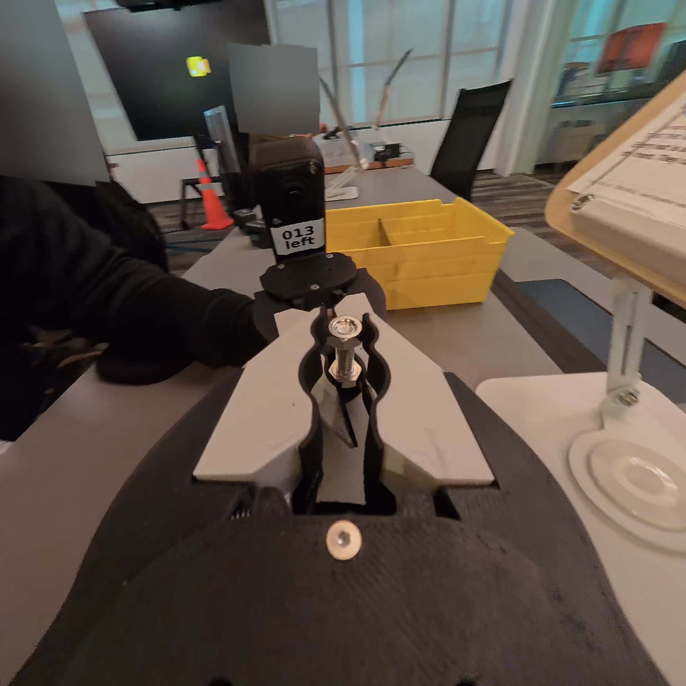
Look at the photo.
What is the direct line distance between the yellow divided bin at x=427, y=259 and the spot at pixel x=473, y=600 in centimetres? 37.2
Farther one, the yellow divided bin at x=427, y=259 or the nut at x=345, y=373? yellow divided bin
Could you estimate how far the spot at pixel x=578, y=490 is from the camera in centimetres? 21.0
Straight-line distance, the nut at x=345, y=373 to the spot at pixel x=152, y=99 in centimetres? 421.9
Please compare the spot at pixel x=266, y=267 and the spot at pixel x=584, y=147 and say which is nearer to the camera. spot at pixel x=266, y=267
